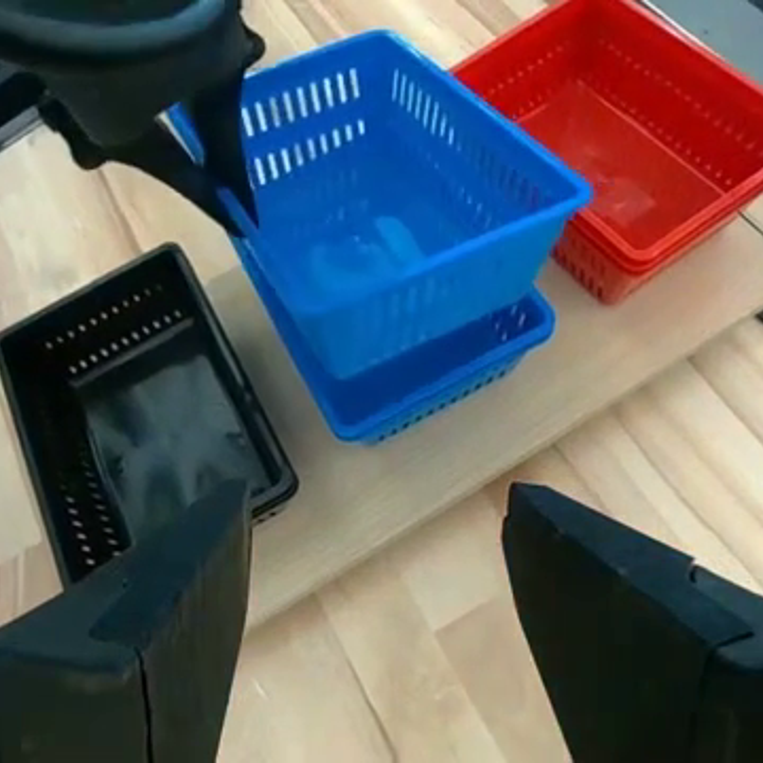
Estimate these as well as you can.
[request] Robot, how far forward along the gripper's axis is the red baskets seen at column 645, row 138 from your fingertips? No need to be exact.
[reply] About 0.34 meters.
[request] Give the lateral move that would center the gripper on the black basket seen at column 140, row 433. No need to be exact.
[reply] Left by 0.11 meters.
[request] Does the red baskets seen at column 645, row 138 lie on the left-hand or right-hand side of the gripper?
[reply] Right.
[request] how much further does the gripper need to advance to be level with the black basket seen at column 140, row 433
No need to be exact.
[reply] About 0.26 meters.
